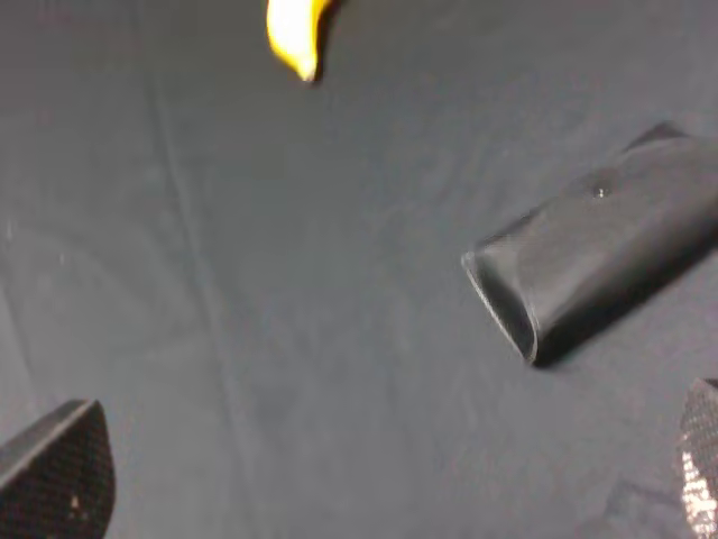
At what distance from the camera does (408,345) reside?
1.240 ft

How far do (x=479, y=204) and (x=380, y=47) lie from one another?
0.134m

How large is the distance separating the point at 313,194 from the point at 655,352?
0.213m

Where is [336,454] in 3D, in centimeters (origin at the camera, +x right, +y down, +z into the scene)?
(-1.2, 9.8, 35.7)

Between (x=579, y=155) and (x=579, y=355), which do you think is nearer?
(x=579, y=355)

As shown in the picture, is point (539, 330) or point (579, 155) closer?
point (539, 330)

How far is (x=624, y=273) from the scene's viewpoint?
0.357 m

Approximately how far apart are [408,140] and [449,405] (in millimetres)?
168

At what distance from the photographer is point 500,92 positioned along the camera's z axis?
44.1 centimetres

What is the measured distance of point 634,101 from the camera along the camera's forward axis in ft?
1.418

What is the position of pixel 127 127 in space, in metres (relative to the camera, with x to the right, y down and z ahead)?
(-0.151, -0.090, 0.448)

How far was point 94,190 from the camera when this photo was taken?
0.431 meters

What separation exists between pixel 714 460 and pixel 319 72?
1.296 feet

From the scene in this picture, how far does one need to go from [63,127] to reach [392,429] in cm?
29.0

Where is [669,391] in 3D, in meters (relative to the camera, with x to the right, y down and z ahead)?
(0.162, 0.065, 0.359)

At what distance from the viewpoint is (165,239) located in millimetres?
414

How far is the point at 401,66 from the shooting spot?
1.490 feet

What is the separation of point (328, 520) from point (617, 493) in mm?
144

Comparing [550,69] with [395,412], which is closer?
[395,412]

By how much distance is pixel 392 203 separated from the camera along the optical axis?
414mm

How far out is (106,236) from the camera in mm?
417
